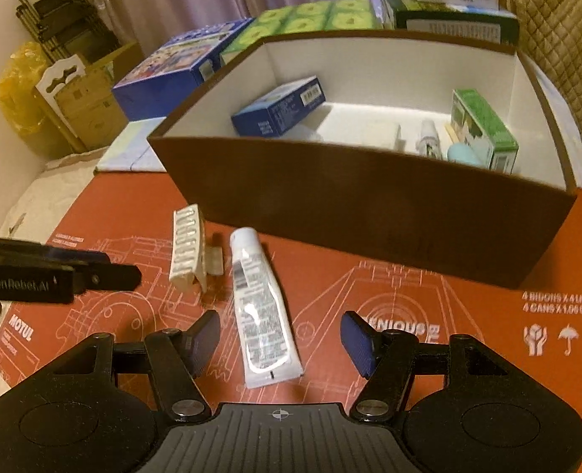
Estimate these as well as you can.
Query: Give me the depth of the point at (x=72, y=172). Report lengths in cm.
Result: 114.3cm
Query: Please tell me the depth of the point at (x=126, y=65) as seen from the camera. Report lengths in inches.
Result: 39.0in
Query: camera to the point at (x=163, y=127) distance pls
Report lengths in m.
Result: 0.273m
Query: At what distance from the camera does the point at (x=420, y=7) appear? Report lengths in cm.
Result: 33.1cm
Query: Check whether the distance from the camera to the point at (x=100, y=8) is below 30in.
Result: no
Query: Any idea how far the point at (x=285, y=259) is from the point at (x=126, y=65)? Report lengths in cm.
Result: 118.7cm
